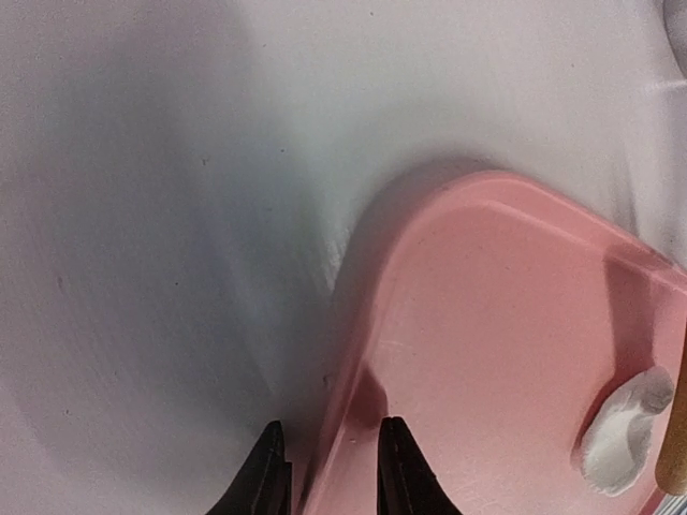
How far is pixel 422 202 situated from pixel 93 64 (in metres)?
0.10

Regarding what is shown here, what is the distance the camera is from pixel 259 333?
3.73 inches

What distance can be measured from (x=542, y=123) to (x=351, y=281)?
0.08 metres

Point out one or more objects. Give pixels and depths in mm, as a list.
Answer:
- table [160,215]: 85 mm
- pink board [482,323]: 100 mm

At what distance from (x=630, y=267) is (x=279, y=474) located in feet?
0.47

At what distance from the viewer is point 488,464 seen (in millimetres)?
110

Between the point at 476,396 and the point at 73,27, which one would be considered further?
the point at 476,396

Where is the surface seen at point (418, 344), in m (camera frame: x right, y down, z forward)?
(0.023, 0.026, 0.096)

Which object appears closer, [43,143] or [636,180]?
[43,143]

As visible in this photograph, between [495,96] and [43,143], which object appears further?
[495,96]

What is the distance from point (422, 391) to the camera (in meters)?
0.10

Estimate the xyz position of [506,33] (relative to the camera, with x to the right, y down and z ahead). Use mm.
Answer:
(55, -69, 93)

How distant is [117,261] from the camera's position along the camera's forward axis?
0.278ft

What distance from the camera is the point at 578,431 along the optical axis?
11.9 centimetres

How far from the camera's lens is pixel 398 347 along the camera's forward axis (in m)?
0.10

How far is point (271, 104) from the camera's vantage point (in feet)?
0.28

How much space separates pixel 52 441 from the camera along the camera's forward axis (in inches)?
3.44

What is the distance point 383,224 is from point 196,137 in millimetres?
53
